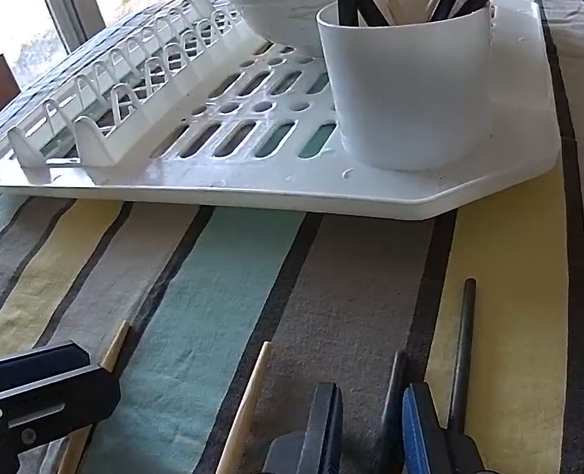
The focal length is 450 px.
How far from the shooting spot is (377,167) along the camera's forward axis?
0.179 m

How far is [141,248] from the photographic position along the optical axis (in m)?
0.200

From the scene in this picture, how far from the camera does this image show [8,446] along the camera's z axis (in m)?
0.098

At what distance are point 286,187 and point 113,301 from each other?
0.087 m

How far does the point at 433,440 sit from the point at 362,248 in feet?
0.296

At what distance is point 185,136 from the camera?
0.814ft

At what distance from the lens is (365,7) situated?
0.176m

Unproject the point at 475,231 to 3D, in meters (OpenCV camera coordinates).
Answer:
(0.069, -0.003, 0.161)

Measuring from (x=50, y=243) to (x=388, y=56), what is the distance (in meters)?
0.194

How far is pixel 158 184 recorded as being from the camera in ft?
0.695

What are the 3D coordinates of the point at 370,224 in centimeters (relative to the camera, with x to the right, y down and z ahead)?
(3.0, -0.5, 17.5)

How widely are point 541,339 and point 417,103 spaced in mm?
92

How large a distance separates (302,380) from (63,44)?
4.263ft

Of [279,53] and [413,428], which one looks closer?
[413,428]

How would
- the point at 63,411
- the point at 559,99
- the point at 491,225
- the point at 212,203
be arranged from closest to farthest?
1. the point at 63,411
2. the point at 491,225
3. the point at 212,203
4. the point at 559,99

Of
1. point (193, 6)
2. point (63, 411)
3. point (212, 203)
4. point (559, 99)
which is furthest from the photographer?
point (193, 6)

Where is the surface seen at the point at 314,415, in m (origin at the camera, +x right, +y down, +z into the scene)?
(0.004, 0.043, 0.103)

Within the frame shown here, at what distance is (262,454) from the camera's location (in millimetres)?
121

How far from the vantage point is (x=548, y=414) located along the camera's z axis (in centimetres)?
10.7

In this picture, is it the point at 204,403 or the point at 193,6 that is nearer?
the point at 204,403

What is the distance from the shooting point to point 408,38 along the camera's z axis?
136 mm

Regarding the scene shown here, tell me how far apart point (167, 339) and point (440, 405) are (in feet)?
0.323

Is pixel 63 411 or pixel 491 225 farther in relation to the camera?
pixel 491 225
